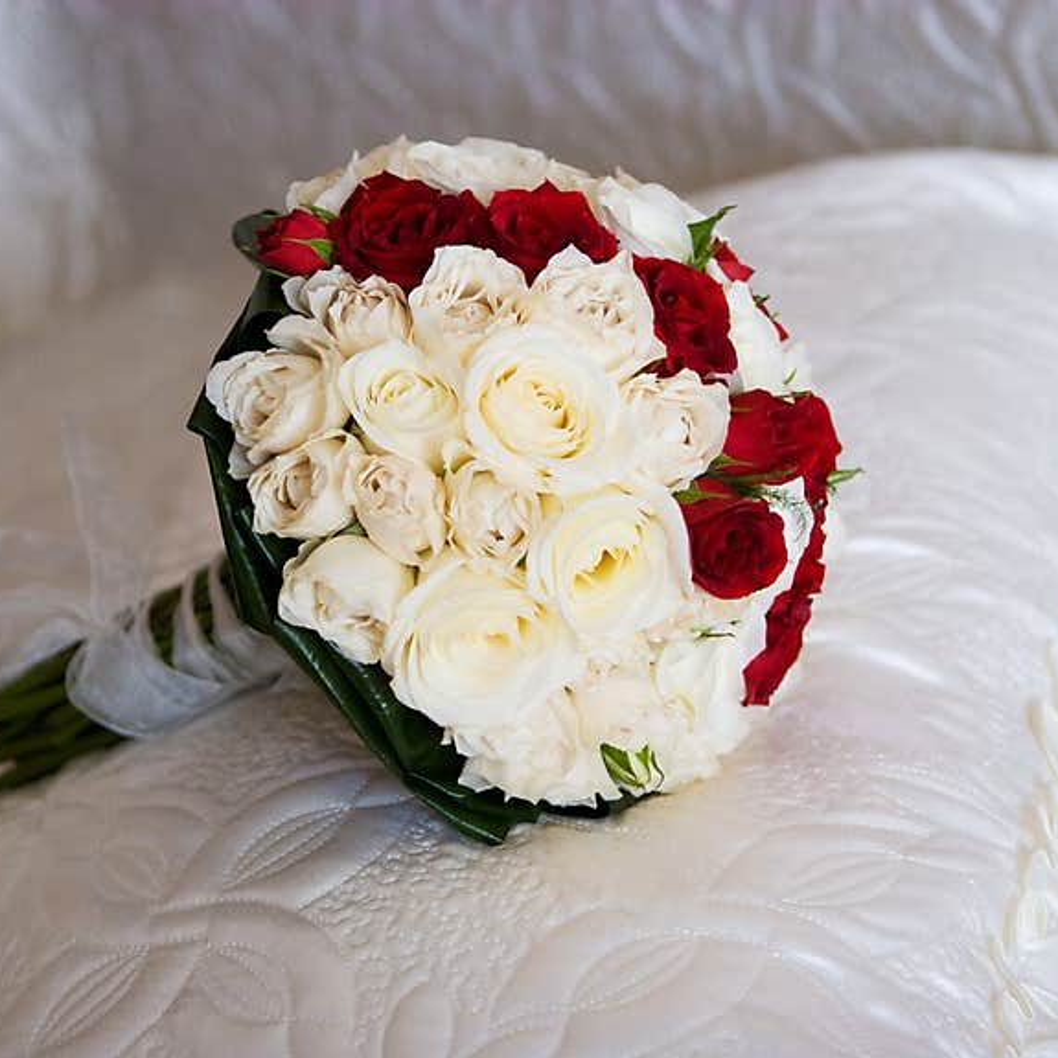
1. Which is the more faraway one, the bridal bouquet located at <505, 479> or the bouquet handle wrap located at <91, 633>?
The bouquet handle wrap
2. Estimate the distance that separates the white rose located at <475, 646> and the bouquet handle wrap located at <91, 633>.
22.7 cm
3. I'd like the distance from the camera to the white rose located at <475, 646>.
81.5 cm
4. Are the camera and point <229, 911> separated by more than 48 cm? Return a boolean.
True
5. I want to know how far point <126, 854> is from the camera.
91.1 cm
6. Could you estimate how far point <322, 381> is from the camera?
82.0 cm
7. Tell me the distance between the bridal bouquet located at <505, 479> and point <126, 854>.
20.7 cm
